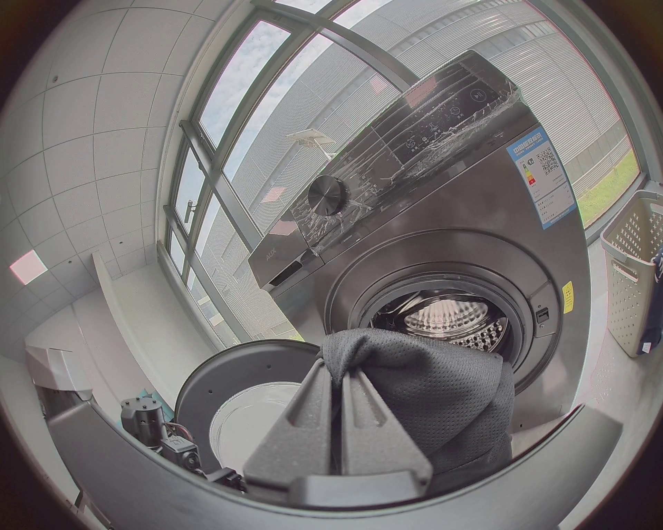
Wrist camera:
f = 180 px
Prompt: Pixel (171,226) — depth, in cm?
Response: 219.7

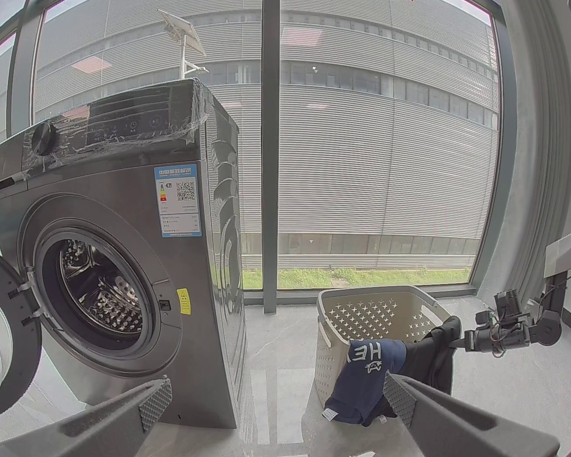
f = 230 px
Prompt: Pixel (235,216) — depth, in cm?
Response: 61.8

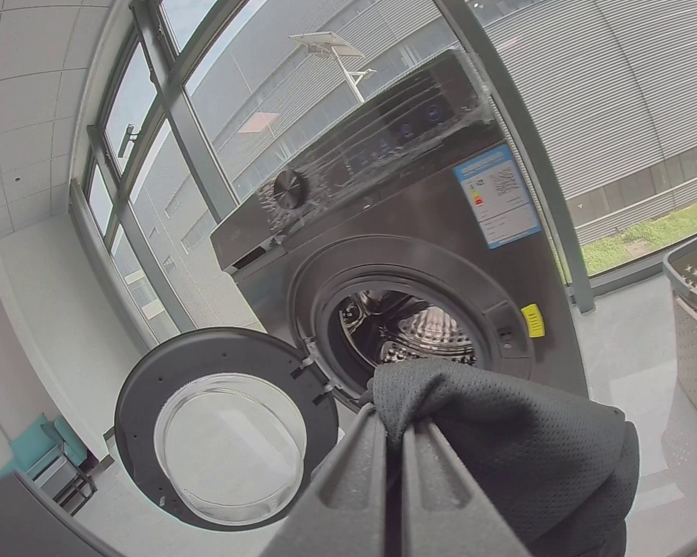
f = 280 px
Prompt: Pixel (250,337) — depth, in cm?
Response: 52.1

